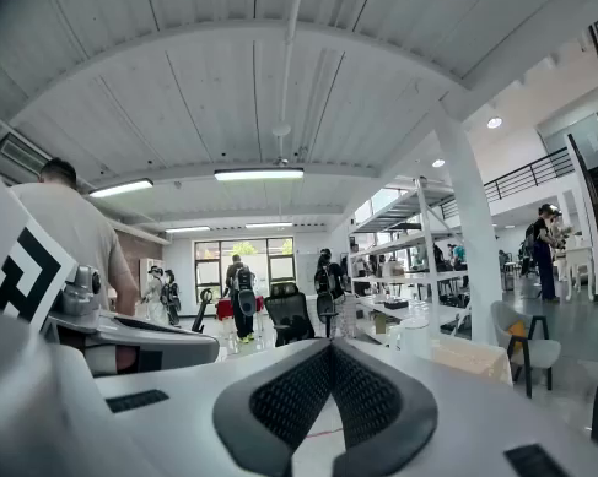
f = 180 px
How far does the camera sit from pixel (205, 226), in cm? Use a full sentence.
From where the picture was taken, pixel (205, 226) is about 465.8 cm away.

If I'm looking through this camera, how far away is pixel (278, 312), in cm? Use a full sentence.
Pixel (278, 312) is at a depth of 196.3 cm.

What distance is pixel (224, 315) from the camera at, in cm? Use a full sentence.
The estimated depth of pixel (224, 315) from the camera is 336.2 cm.

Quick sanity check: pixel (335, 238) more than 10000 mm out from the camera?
no

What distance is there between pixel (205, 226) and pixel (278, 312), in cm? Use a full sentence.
The vector from pixel (205, 226) to pixel (278, 312) has a length of 363.0 cm.

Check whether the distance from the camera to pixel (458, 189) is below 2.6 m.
yes

